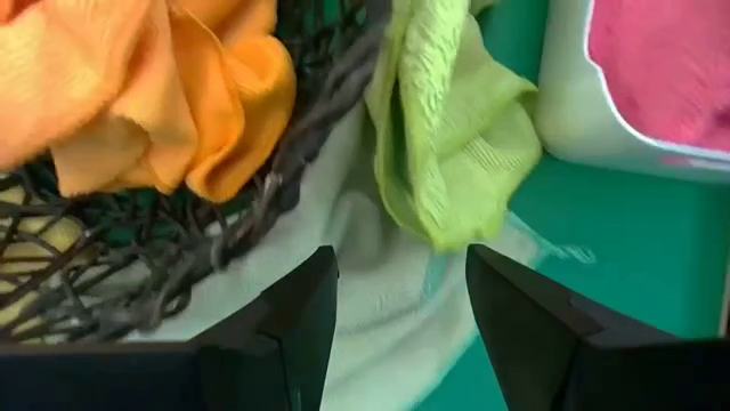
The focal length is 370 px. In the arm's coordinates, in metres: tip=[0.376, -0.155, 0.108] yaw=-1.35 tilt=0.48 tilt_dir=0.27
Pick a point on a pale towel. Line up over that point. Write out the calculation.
Pale towel: pixel (365, 284)
Going straight down, the gripper lands at: (390, 261)
Error right in the picture ≈ -0.011 m
Error up in the picture ≈ -0.011 m
Picture right, in the arm's axes = (cos(yaw), sin(yaw)) = (cos(-1.35), sin(-1.35)) = (0.219, -0.976)
Picture up, in the arm's axes = (-sin(yaw), cos(yaw)) = (0.976, 0.219)
Move = error right × picture right + error up × picture up = -0.011 × (0.219, -0.976) + (-0.011) × (0.976, 0.219) = (-0.013, 0.008) m
New position = tip + move = (0.376, -0.155) + (-0.013, 0.008) = (0.363, -0.147) m
Distance to move = √((-0.013)² + 0.008²) = 0.015 m
Lined up before the move (within 0.02 m)? 0.015 < 0.02, so yes
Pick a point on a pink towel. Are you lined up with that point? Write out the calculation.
Pink towel: pixel (660, 57)
Going straight down, the gripper lands at: (390, 261)
Error right in the picture ≈ 0.106 m
Error up in the picture ≈ 0.081 m
Picture right, in the arm's axes = (cos(yaw), sin(yaw)) = (cos(-1.35), sin(-1.35)) = (0.219, -0.976)
Picture up, in the arm's axes = (-sin(yaw), cos(yaw)) = (0.976, 0.219)
Move = error right × picture right + error up × picture up = 0.106 × (0.219, -0.976) + 0.081 × (0.976, 0.219) = (0.102, -0.086) m
New position = tip + move = (0.376, -0.155) + (0.102, -0.086) = (0.478, -0.241) m
Distance to move = √(0.102² + (-0.086)²) = 0.133 m
Lined up (within 0.02 m)? 0.133 ≥ 0.02, so no
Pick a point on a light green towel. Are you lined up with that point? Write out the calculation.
Light green towel: pixel (449, 136)
Going straight down, the gripper lands at: (390, 261)
Error right in the picture ≈ 0.028 m
Error up in the picture ≈ 0.056 m
Picture right, in the arm's axes = (cos(yaw), sin(yaw)) = (cos(-1.35), sin(-1.35)) = (0.219, -0.976)
Picture up, in the arm's axes = (-sin(yaw), cos(yaw)) = (0.976, 0.219)
Move = error right × picture right + error up × picture up = 0.028 × (0.219, -0.976) + 0.056 × (0.976, 0.219) = (0.061, -0.015) m
New position = tip + move = (0.376, -0.155) + (0.061, -0.015) = (0.437, -0.170) m
Distance to move = √(0.061² + (-0.015)²) = 0.063 m
Lined up (within 0.02 m)? 0.063 ≥ 0.02, so no
